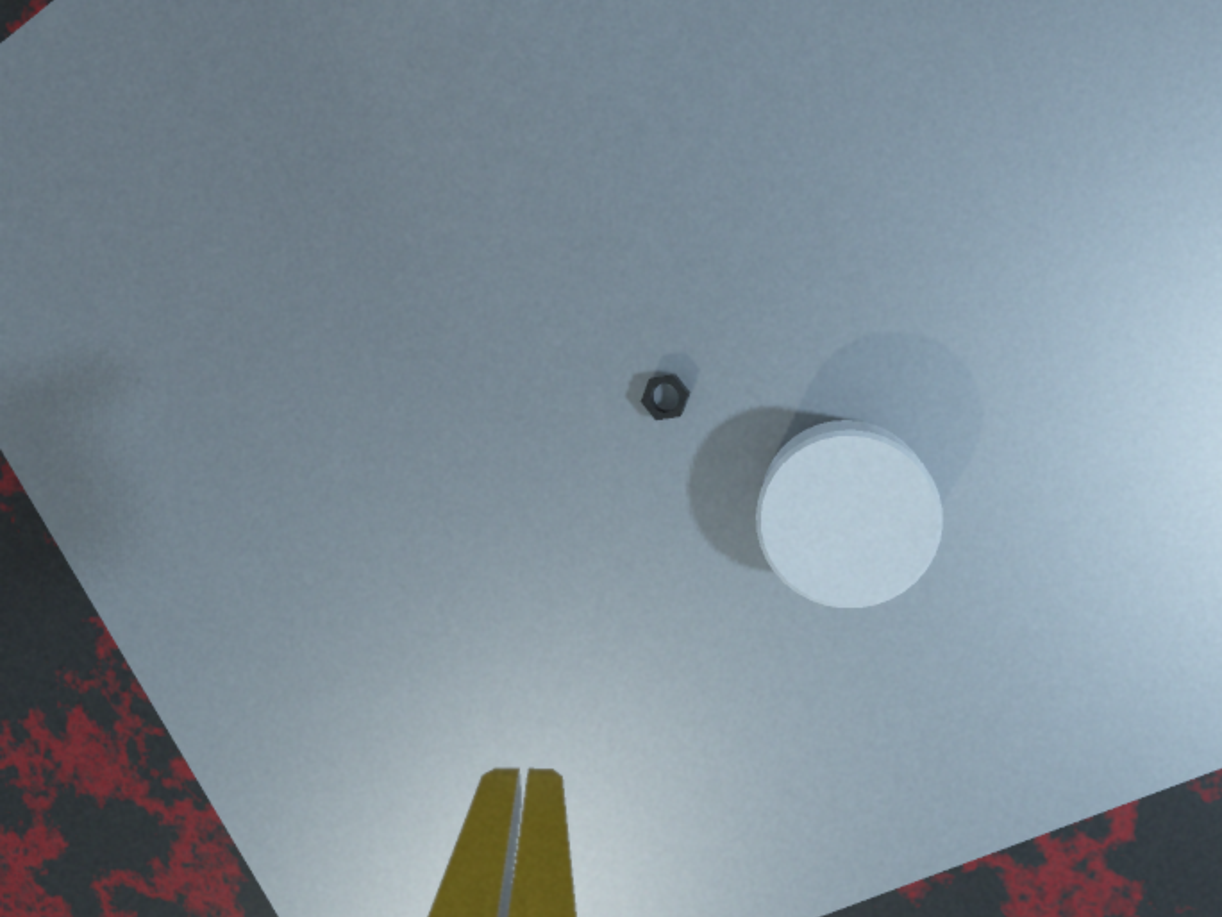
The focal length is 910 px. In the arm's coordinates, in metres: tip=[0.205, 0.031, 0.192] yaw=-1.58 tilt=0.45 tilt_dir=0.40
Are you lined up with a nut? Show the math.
Nut: at (652, 404)
Going straight down, the gripper lands at: (718, 468)
Error right in the image ≈ -0.020 m
Error up in the image ≈ 0.019 m
Image right, in the arm's axes = (cos(yaw), sin(yaw)) = (cos(-1.58), sin(-1.58)) = (-0.009, -1.000)
Image up, in the arm's axes = (-sin(yaw), cos(yaw)) = (1.000, -0.009)
Move = error right * image right + error up * image up = -0.020 * (-0.009, -1.000) + 0.019 * (1.000, -0.009) = (0.019, 0.020) m
Goal = tip + move = (0.205, 0.031) + (0.019, 0.020) = (0.224, 0.051) m
Distance to move = sqrt(0.019^2 + 0.020^2) = 0.028 m
Lined up (within 0.02 m)? 0.028 >= 0.02, so no
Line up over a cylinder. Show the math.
Cylinder: at (849, 515)
Going straight down, the gripper lands at: (718, 468)
Error right in the image ≈ 0.040 m
Error up in the image ≈ -0.007 m
Image right, in the arm's axes = (cos(yaw), sin(yaw)) = (cos(-1.58), sin(-1.58)) = (-0.009, -1.000)
Image up, in the arm's axes = (-sin(yaw), cos(yaw)) = (1.000, -0.009)
Move = error right * image right + error up * image up = 0.040 * (-0.009, -1.000) + (-0.007) * (1.000, -0.009) = (-0.007, -0.040) m
Goal = tip + move = (0.205, 0.031) + (-0.007, -0.040) = (0.198, -0.009) m
Distance to move = sqrt((-0.007)^2 + (-0.040)^2) = 0.041 m
Lined up to begin with (within 0.02 m)? 0.041 >= 0.02, so no
